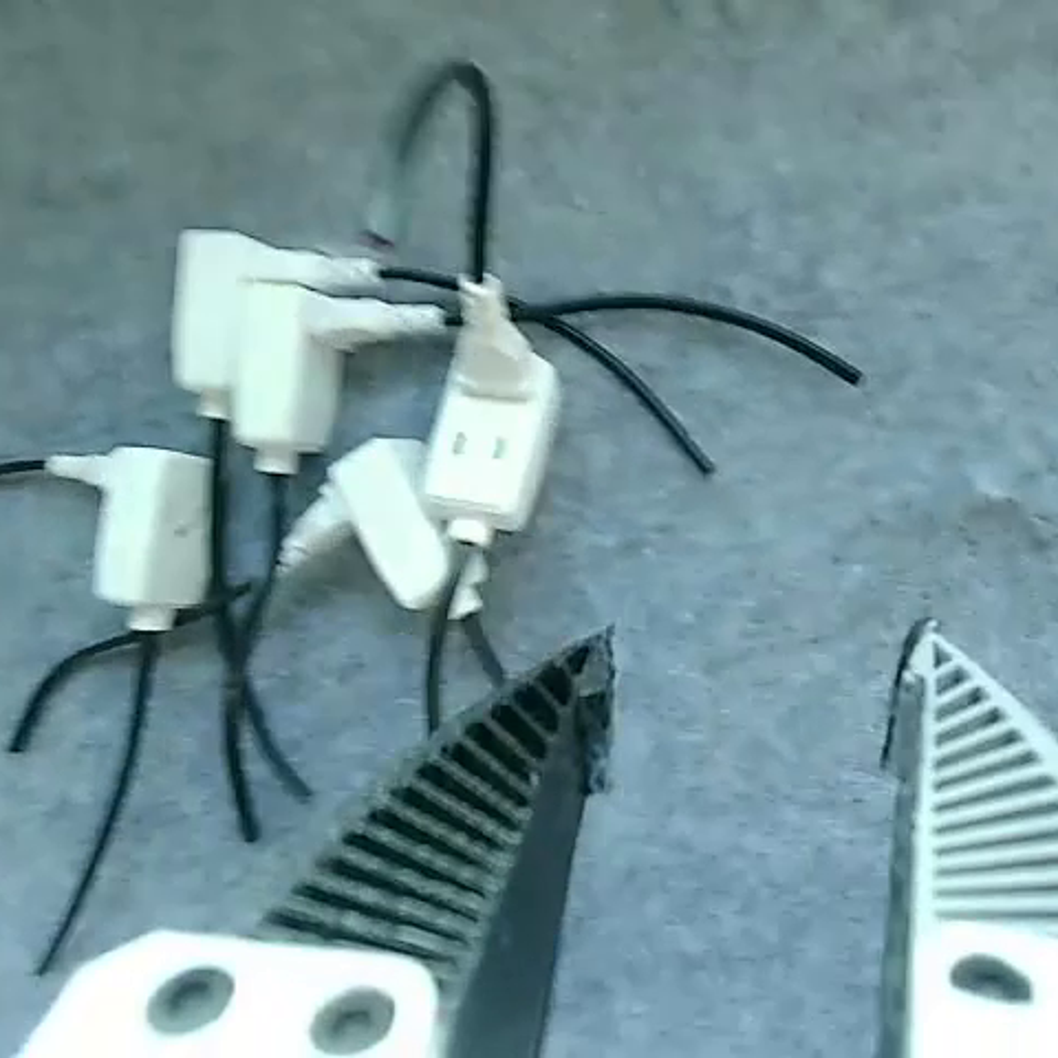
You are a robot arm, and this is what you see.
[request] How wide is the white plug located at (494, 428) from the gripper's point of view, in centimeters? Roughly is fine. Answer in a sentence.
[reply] A grasp on the white plug located at (494, 428) requires a jaw opening of about 3 centimeters.
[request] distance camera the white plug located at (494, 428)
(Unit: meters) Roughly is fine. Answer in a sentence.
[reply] From the viewpoint of this photo, the white plug located at (494, 428) is 0.28 meters away.
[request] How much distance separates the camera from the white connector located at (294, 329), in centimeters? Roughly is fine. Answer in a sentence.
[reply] The camera is separated from the white connector located at (294, 329) by 30 centimeters.
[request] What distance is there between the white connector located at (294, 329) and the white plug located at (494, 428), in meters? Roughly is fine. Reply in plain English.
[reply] Straight-line distance, the white connector located at (294, 329) to the white plug located at (494, 428): 0.08 meters.
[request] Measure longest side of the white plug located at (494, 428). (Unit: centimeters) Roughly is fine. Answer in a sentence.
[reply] End to end, the white plug located at (494, 428) spans about 6 centimeters.
